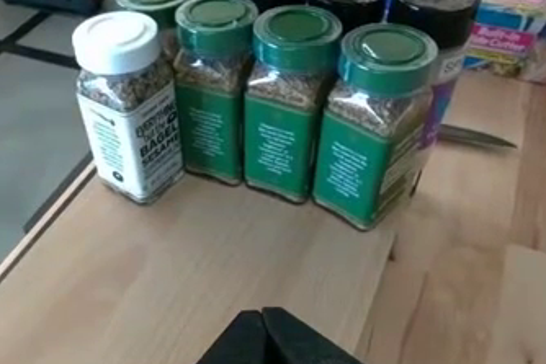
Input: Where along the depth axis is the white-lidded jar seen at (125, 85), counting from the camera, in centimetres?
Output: Somewhere near 27.4 centimetres.
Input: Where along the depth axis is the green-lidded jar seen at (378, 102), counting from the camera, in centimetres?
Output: Somewhere near 25.4 centimetres.
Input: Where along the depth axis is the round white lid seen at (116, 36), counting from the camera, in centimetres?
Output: Somewhere near 26.8 centimetres.
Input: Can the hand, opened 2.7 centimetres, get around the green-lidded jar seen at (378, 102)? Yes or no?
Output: No
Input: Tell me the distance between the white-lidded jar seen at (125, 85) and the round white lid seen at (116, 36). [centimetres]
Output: 2.4 centimetres
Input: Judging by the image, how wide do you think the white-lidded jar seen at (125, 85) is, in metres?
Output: I'd say 0.052 metres.
